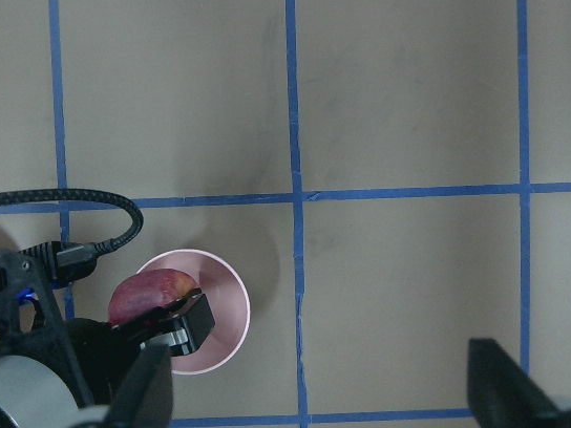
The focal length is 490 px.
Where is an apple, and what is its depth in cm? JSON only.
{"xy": [153, 289], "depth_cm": 36.4}
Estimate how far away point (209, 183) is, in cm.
50.6
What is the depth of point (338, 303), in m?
0.513
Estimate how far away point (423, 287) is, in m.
0.511
